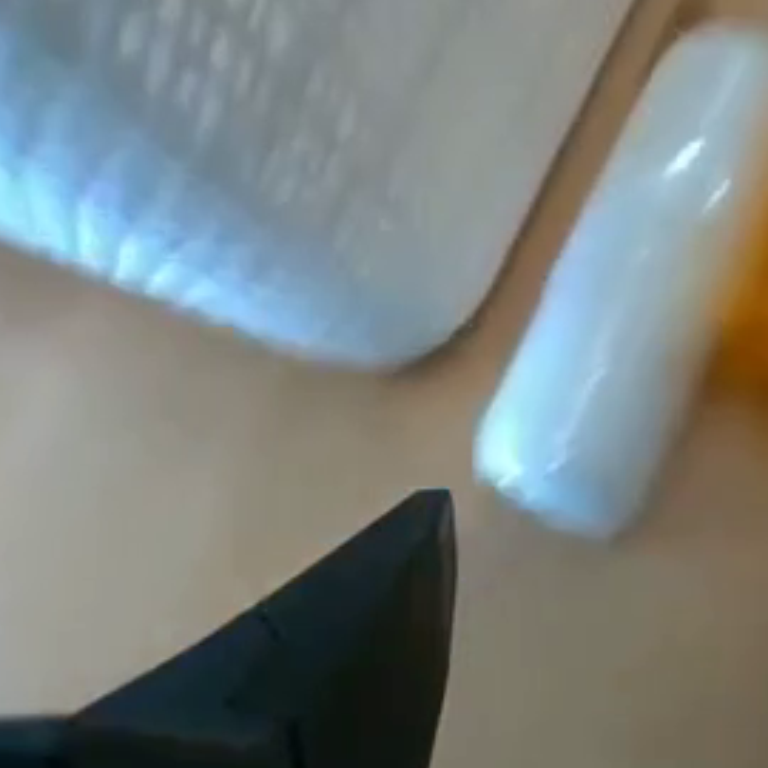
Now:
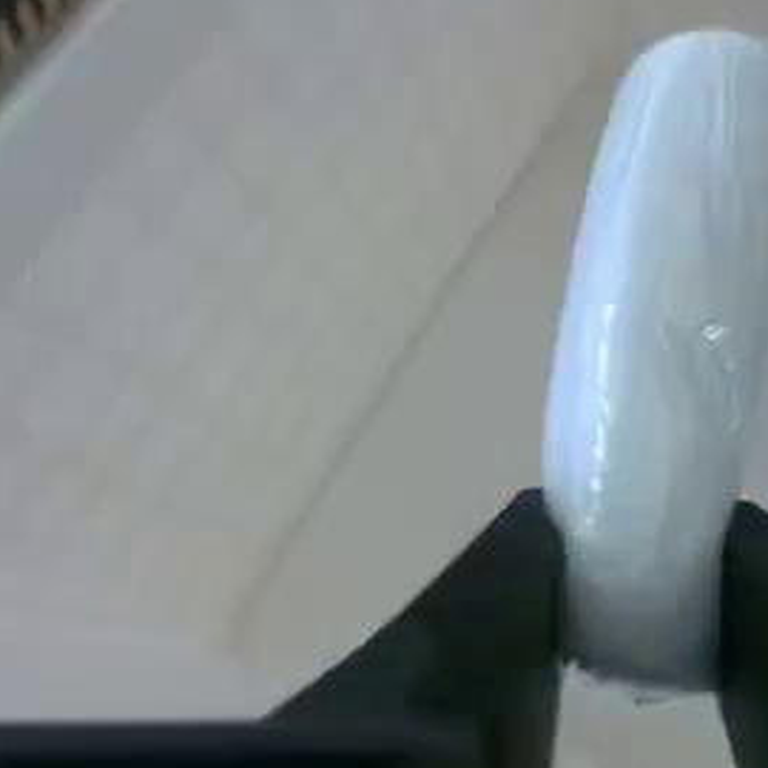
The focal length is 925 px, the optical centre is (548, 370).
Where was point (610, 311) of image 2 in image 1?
moved
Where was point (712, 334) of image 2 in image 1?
moved
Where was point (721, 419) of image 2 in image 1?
moved
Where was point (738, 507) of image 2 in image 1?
on the gripper
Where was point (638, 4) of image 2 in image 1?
out of view
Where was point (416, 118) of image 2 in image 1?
out of view
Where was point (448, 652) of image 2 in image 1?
on the gripper
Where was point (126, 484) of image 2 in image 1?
out of view
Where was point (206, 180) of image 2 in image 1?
out of view
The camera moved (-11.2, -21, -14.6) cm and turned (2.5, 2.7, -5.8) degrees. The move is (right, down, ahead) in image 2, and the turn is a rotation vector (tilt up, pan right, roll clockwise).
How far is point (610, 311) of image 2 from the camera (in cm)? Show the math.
Match in image 1: it moved, so can't triangulate
Depth by eye ≈ 9.6 cm
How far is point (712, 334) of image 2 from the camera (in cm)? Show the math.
Match in image 1: it moved, so can't triangulate
Depth by eye ≈ 9.5 cm
